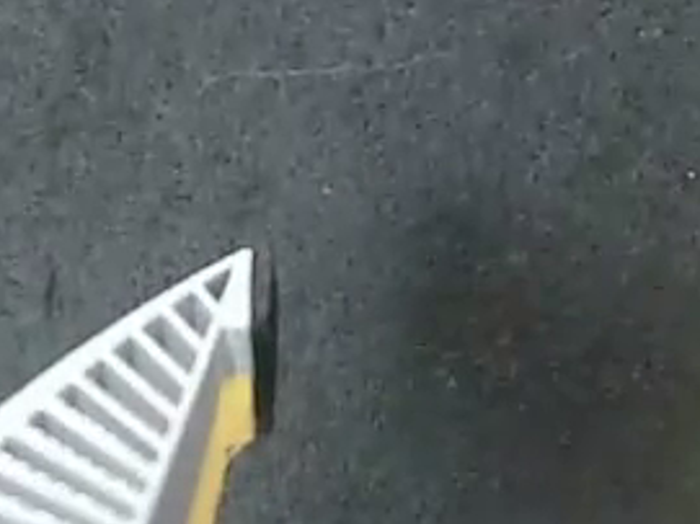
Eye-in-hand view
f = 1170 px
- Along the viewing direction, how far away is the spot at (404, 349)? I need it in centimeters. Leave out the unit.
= 15.4
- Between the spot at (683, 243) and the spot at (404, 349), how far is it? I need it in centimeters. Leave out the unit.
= 3.8
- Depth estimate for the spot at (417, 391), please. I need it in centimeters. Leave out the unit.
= 15.4
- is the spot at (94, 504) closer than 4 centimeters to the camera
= no
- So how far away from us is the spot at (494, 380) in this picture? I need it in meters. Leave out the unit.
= 0.154
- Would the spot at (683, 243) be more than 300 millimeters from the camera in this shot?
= no
